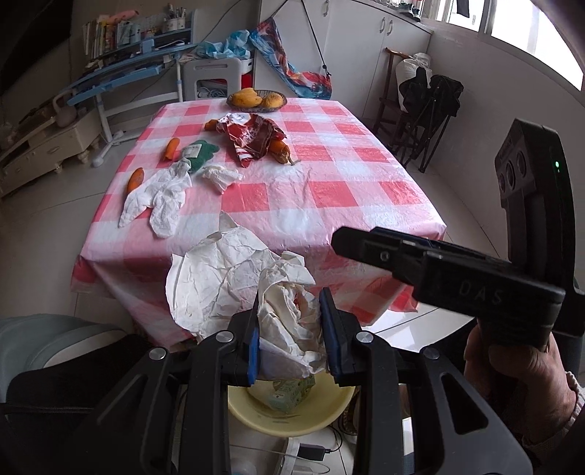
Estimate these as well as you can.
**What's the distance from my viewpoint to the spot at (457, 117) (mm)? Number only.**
987

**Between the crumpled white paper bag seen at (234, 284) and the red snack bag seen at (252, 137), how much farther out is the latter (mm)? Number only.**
221

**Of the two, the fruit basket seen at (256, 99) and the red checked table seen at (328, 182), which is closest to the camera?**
red checked table

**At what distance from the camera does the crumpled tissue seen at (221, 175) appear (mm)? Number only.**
289

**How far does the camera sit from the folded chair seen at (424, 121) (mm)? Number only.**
1004

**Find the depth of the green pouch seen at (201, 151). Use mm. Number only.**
297

